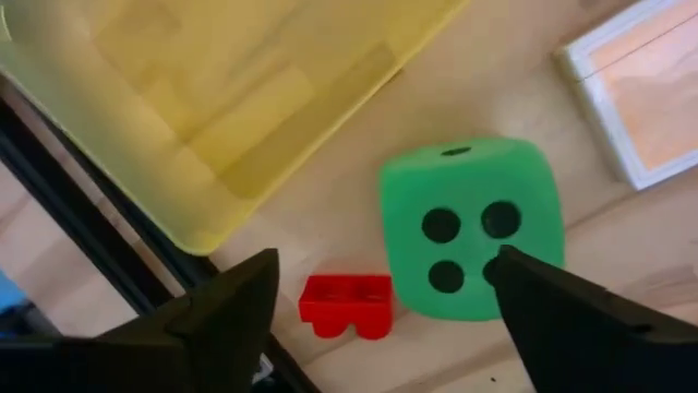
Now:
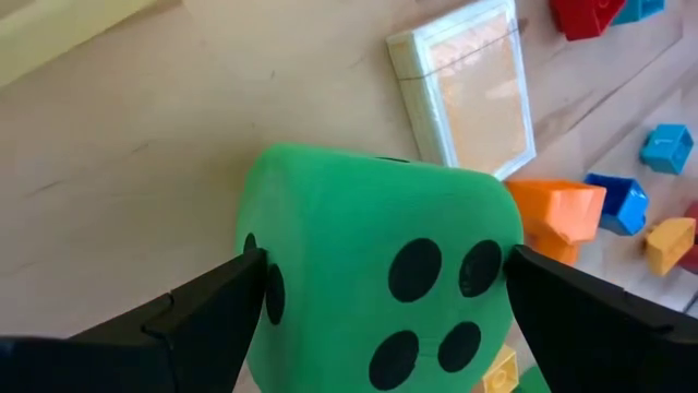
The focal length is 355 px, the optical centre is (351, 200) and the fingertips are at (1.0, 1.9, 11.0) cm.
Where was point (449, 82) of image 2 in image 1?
[613, 78]
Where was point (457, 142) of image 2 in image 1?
[628, 129]
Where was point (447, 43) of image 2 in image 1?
[605, 47]
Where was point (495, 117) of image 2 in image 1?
[673, 105]
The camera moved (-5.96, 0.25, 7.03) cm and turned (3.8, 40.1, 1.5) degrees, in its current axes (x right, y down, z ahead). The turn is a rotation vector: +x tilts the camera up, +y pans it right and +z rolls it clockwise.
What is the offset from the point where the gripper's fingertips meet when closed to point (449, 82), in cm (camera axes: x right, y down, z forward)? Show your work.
Match in image 1: (613, 78)
Lens distortion: small
With the camera's turn undone = (613, 78) rotated by (-3.8, -40.1, -1.5) degrees = (324, 122)
Disparity in x = 324 − 449 = -125 px
Pixels from centre = 324 − 351 = -27 px
Depth = (focal length × move right − pixels from centre × move ahead) ÷ disparity = (355 × (-5.96) − (-27) × 7.03) ÷ (-125) = (-2115.8 − (-189.81)) ÷ (-125) = -1925.99 ÷ (-125) = 15.4 cm
Right of the camera = (x − centre x) × depth ÷ focal length = (449 − 351) × 15.4 ÷ 355 = 4.3 cm
Down from the camera = (y − centre y) × depth ÷ focal length = (82 − 200) × 15.4 ÷ 355 = -5.1 cm
Offset = (right, down, depth) − fingertips = (4.3, -5.1, 15.4) − (1.0, 1.9, 11.0) = (3.3, -7.0, 4.4) cm
Between the fingers? no
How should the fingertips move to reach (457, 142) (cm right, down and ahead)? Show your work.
Match in image 1: (628, 129)
Lens distortion: small
With the camera's turn undone = (628, 129) rotated by (-3.8, -40.1, -1.5) degrees = (336, 164)
Disparity in x = 336 − 457 = -121 px
Pixels from centre = 336 − 351 = -15 px
Depth = (focal length × move right − pixels from centre × move ahead) ÷ disparity = (355 × (-5.96) − (-15) × 7.03) ÷ (-121) = (-2115.8 − (-105.45)) ÷ (-121) = -2010.35 ÷ (-121) = 16.6 cm
Right of the camera = (x − centre x) × depth ÷ focal length = (457 − 351) × 16.6 ÷ 355 = 5.0 cm
Down from the camera = (y − centre y) × depth ÷ focal length = (142 − 200) × 16.6 ÷ 355 = -2.7 cm
Offset = (right, down, depth) − fingertips = (5.0, -2.7, 16.6) − (1.0, 1.9, 11.0) = (4.0, -4.6, 5.6) cm
Between the fingers? no
